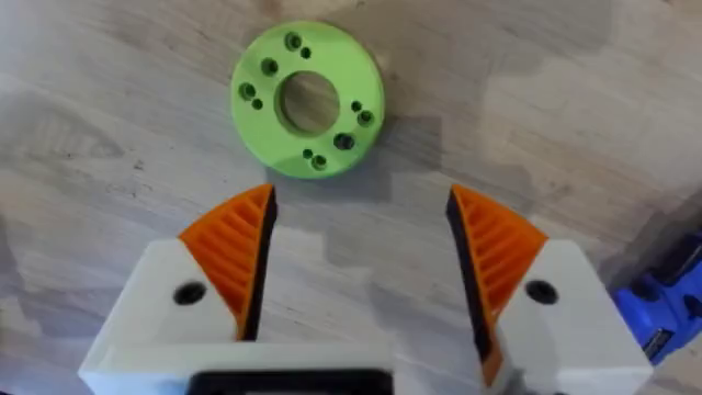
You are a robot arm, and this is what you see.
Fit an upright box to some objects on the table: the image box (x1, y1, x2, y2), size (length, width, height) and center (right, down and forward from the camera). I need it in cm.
green round disc: [230, 21, 385, 179], [8.5, 8.5, 2.0], [-2.4, -5.6, 23.7] cm

